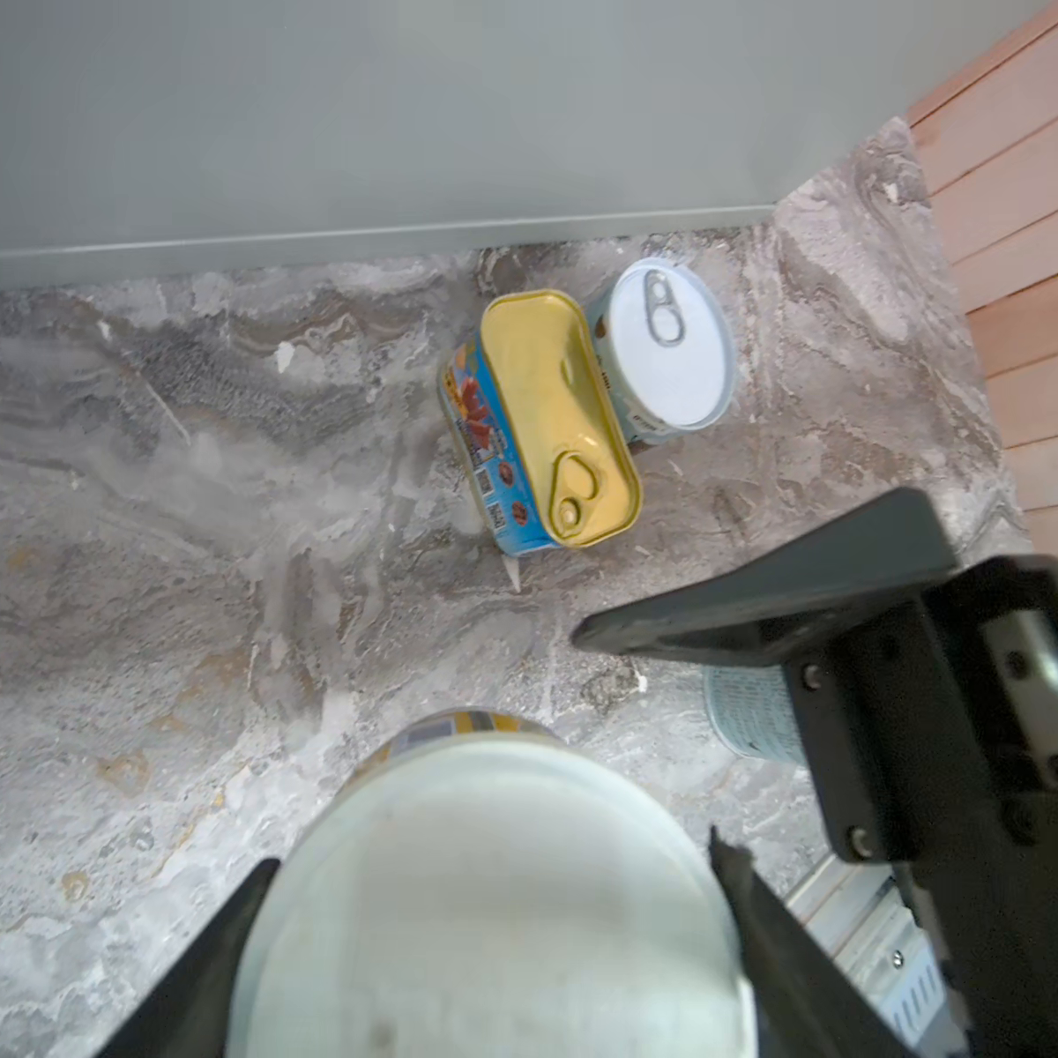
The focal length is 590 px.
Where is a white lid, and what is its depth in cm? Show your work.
Pixel: (495, 909)
Endpoints: (268, 896), (722, 896)
Size in pixels = 722 - 268 = 454 px
Physical size ≈ 5.9 cm
Depth = focal length * physical size / size in pixels = 590 * 5.9 / 454 = 7.7 cm
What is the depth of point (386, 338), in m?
0.268
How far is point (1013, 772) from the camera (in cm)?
12.8
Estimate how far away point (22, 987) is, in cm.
18.2
